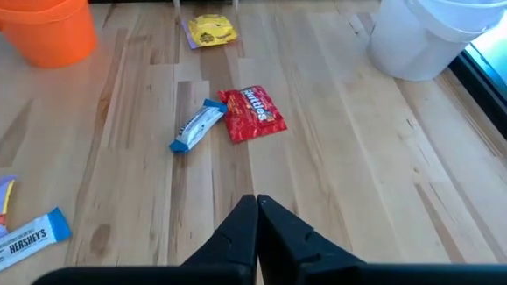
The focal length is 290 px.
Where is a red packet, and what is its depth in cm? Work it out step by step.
Position in the image: (255, 119)
Opposite edges: (224, 118), (273, 105)
Size in pixels = sqrt((273 - 224)^2 + (118 - 105)^2) = 51 px
Physical size: about 6.7 cm
Distance = focal length * physical size / size in pixels = 290 * 6.7 / 51 = 38.1 cm
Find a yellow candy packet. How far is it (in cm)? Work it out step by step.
Position in the image: (210, 31)
Opposite edges: (188, 37), (230, 24)
Size in pixels = sqrt((230 - 188)^2 + (37 - 24)^2) = 44 px
Physical size: about 7.5 cm
Distance = focal length * physical size / size in pixels = 290 * 7.5 / 44 = 49.4 cm
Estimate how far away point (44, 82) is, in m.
0.396
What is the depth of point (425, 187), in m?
0.311
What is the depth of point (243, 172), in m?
0.319
